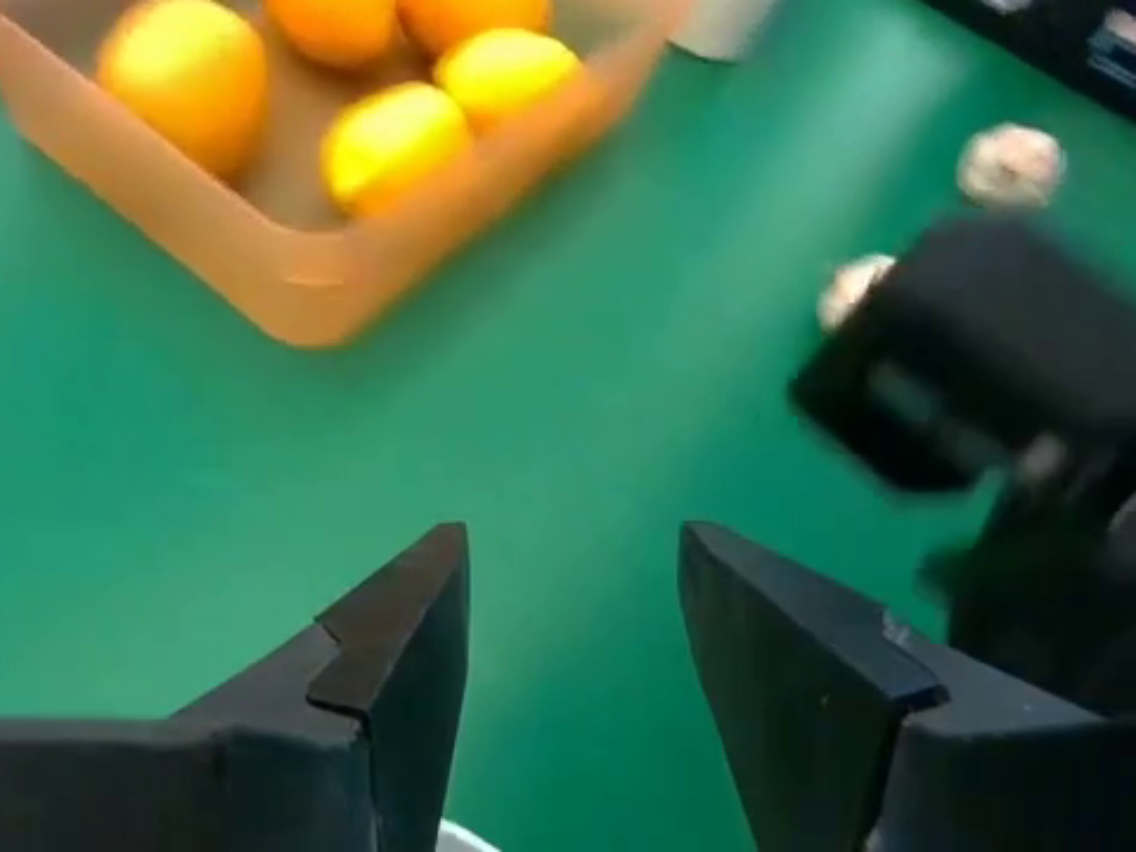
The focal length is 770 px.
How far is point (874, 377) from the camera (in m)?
0.125
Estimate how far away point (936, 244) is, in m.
0.111
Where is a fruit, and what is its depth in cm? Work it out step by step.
Location: (396, 138)
Edge pixels: (327, 187), (450, 98)
Span in the image = sqrt((450 - 327)^2 + (187 - 98)^2) = 152 px
Actual span: about 6.1 cm
Depth = focal length * actual span / span in the image = 770 * 6.1 / 152 = 30.9 cm
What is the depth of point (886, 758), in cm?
5.8
